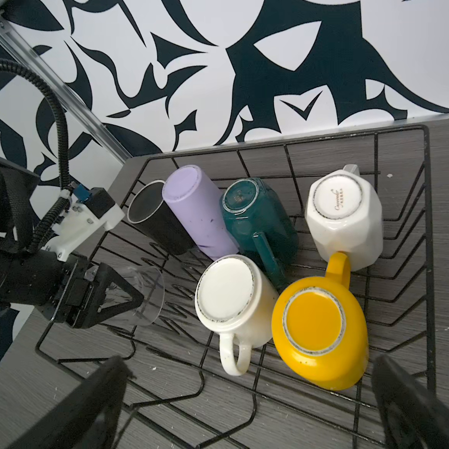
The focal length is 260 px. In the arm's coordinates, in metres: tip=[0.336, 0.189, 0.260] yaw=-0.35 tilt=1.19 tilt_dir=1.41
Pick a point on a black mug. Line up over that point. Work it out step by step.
Black mug: pixel (157, 219)
Spot straight below the gripper: (348, 417)
Error right in the image ≈ -0.207 m
Error up in the image ≈ 0.229 m
Image right, in the arm's axes = (cos(yaw), sin(yaw)) = (cos(-0.35), sin(-0.35)) = (0.939, -0.343)
Image up, in the arm's axes = (-sin(yaw), cos(yaw)) = (0.343, 0.939)
Move = error right × image right + error up × image up = -0.207 × (0.939, -0.343) + 0.229 × (0.343, 0.939) = (-0.116, 0.286) m
New position = tip + move = (0.336, 0.189) + (-0.116, 0.286) = (0.220, 0.475) m
Length of the move = √((-0.116)² + 0.286²) = 0.309 m
Already lined up (within 0.02 m)? 0.309 ≥ 0.02, so no
